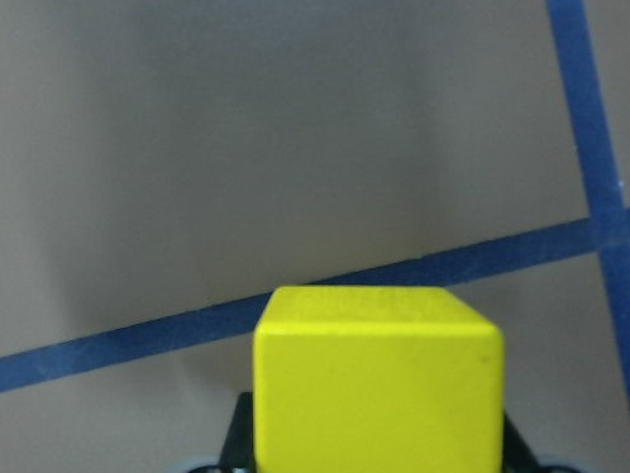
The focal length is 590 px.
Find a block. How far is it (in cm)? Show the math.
Position in the image: (378, 381)
Edges: (254, 412), (502, 412)
Span in the image = 502 - 254 = 248 px
True span ≈ 4.8 cm
Distance from the camera = focal length · true span / span in the image = 590 · 4.8 / 248 = 11.4 cm
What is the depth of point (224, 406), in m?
0.170
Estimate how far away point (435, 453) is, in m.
0.113
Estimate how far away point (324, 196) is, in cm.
16.7
